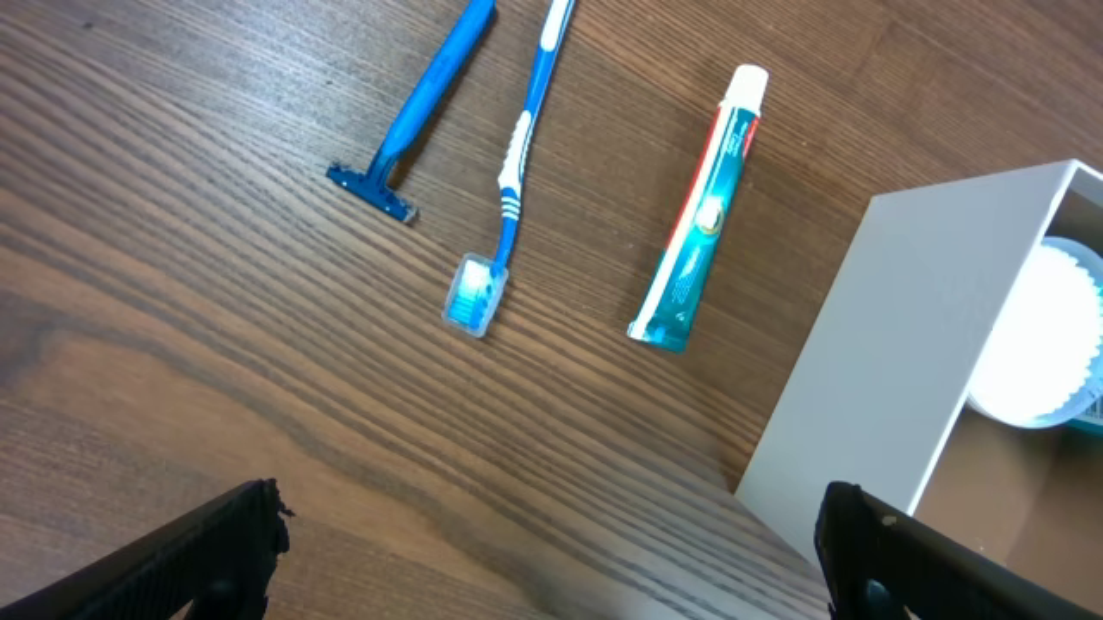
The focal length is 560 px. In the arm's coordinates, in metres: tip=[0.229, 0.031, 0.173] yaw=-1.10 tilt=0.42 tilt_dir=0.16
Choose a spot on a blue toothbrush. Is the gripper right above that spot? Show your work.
Blue toothbrush: pixel (479, 278)
Where the gripper would land: (499, 357)
Gap right in the picture: about -0.010 m
Gap up in the picture: about 0.040 m
Picture right, in the arm's axes = (cos(yaw), sin(yaw)) = (cos(-1.10), sin(-1.10)) = (0.454, -0.891)
Picture up, in the arm's axes = (-sin(yaw), cos(yaw)) = (0.891, 0.454)
Move = gap right * picture right + gap up * picture up = -0.010 * (0.454, -0.891) + 0.040 * (0.891, 0.454) = (0.031, 0.027) m
Target = tip + move = (0.229, 0.031) + (0.031, 0.027) = (0.260, 0.058) m
Distance to move = sqrt(0.031^2 + 0.027^2) = 0.041 m
Lined up (within 0.02 m)? 0.041 >= 0.02, so no
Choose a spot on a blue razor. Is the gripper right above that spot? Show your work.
Blue razor: pixel (366, 183)
Where the gripper would land: (499, 357)
Gap right in the picture: about -0.062 m
Gap up in the picture: about 0.083 m
Picture right, in the arm's axes = (cos(yaw), sin(yaw)) = (cos(-1.10), sin(-1.10)) = (0.454, -0.891)
Picture up, in the arm's axes = (-sin(yaw), cos(yaw)) = (0.891, 0.454)
Move = gap right * picture right + gap up * picture up = -0.062 * (0.454, -0.891) + 0.083 * (0.891, 0.454) = (0.046, 0.093) m
Target = tip + move = (0.229, 0.031) + (0.046, 0.093) = (0.275, 0.124) m
Distance to move = sqrt(0.046^2 + 0.093^2) = 0.104 m
Lined up (within 0.02 m)? 0.104 >= 0.02, so no
